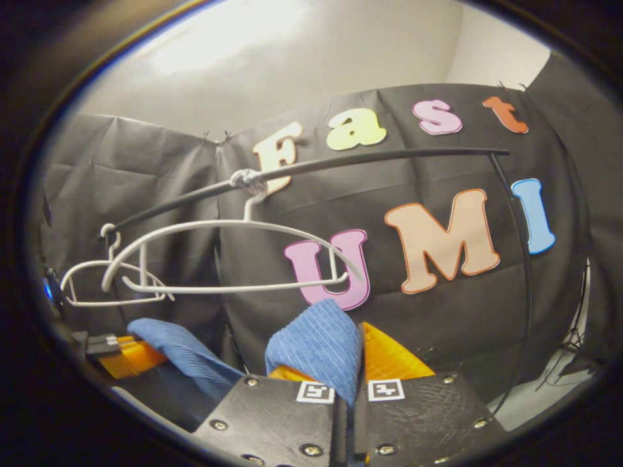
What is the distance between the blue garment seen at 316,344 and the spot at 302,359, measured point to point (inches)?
About 0.5 in.
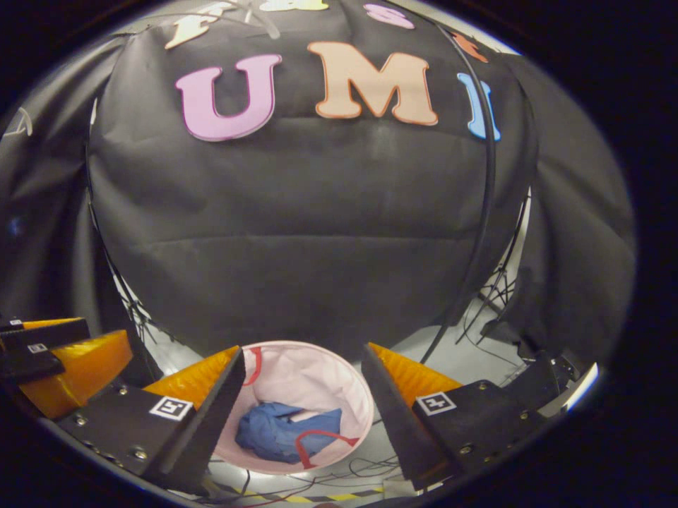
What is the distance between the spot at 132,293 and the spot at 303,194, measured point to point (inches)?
About 29.4 in.
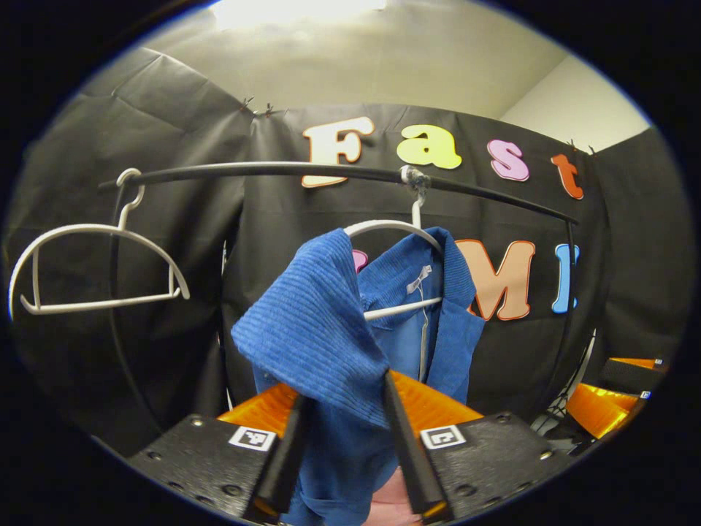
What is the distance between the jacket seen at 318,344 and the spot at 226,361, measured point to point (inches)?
About 29.8 in.
